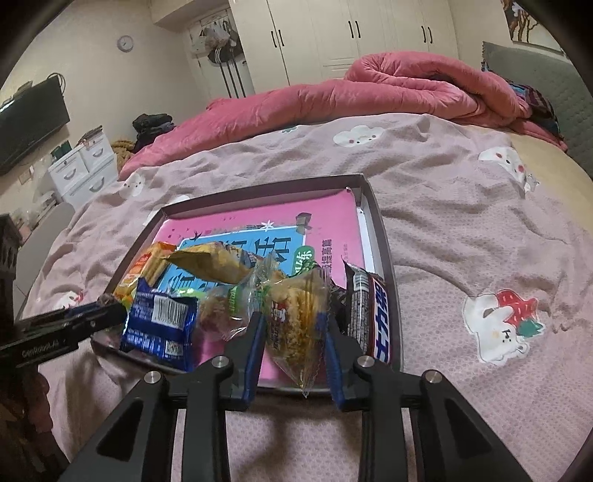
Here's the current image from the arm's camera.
Q1. Need the closer of the pink quilt at (371,89) and point (303,304) to the camera.
A1. point (303,304)

Q2. From the camera, how far is point (326,415)?
A2. 12 cm

Q3. Please give distance of the pink quilt at (371,89) from the black chocolate bar at (371,315).
A3. 67 cm

Q4. What's the distance from my viewpoint to the black chocolate bar at (371,315)?
A4. 13 cm

